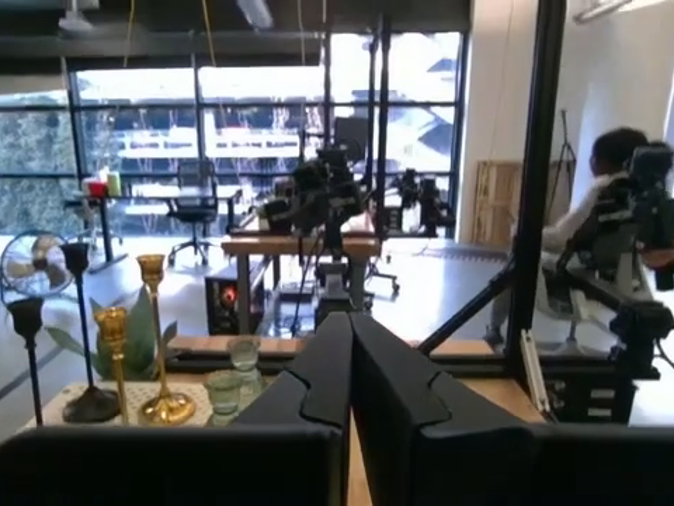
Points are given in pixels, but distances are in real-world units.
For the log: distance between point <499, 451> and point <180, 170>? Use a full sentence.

The distance of point <499, 451> from point <180, 170> is about 513 centimeters.

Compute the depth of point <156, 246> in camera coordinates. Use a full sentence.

Measured from the camera, point <156, 246> is 494 centimeters away.

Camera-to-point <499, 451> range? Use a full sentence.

From the lens, point <499, 451> is about 4 centimeters away.

